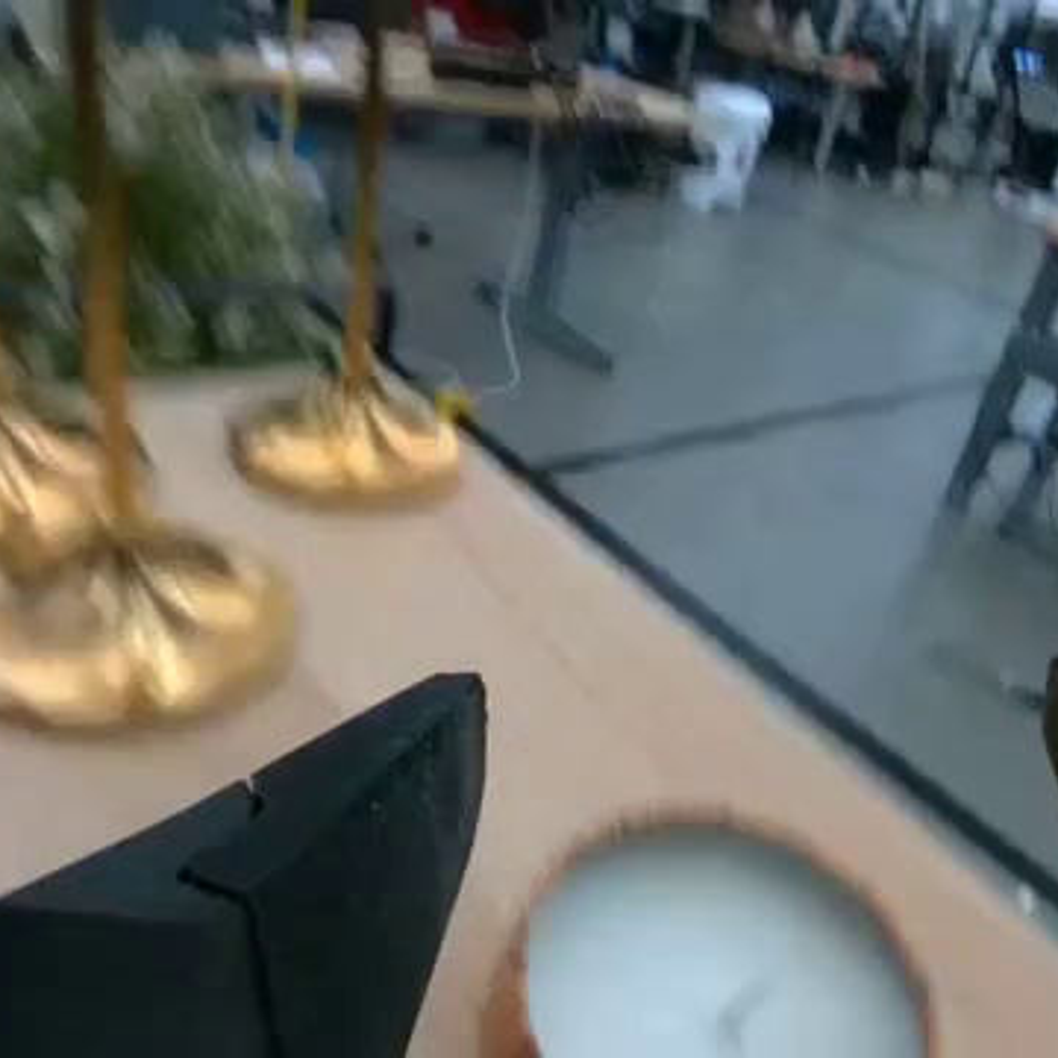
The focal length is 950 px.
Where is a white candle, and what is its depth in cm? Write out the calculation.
Position in the image: (715, 956)
Endpoints: (515, 934), (900, 934)
Size in pixels = 900 − 515 = 385 px
Real size ≈ 5.6 cm
Distance from the camera = focal length × real size / size in pixels = 950 × 5.6 / 385 = 13.8 cm
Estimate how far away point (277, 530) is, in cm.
24.7
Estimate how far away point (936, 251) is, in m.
5.354
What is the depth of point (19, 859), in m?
0.154
